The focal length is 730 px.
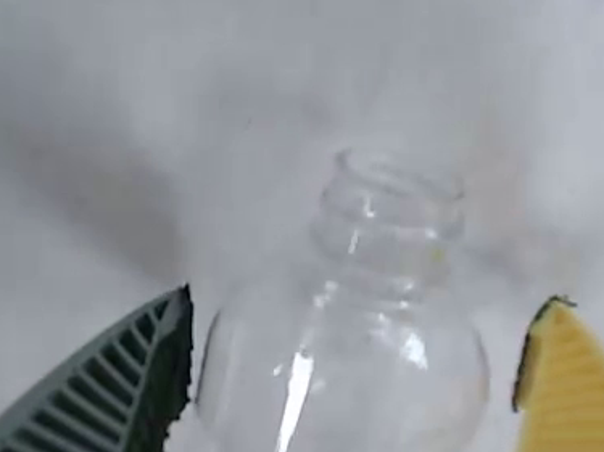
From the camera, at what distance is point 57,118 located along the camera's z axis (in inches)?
4.41

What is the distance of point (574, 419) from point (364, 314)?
3.9cm

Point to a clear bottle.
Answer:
(355, 375)

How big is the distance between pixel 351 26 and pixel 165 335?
0.182 feet

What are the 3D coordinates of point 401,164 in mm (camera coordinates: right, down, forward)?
(16, -10, 121)

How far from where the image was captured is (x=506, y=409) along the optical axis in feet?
0.47

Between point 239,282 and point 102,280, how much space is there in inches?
0.94

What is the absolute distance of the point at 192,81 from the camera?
11.2cm

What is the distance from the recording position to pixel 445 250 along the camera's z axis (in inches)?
5.03

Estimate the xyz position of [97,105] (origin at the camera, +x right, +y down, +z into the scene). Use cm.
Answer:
(-3.2, -1.9, 11.2)

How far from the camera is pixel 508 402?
0.468 ft

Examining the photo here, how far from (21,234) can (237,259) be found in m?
0.04

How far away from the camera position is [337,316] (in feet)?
0.42

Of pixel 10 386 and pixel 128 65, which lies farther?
pixel 10 386

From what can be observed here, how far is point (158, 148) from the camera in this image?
0.12 meters

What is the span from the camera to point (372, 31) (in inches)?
4.38

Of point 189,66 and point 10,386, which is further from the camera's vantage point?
point 10,386
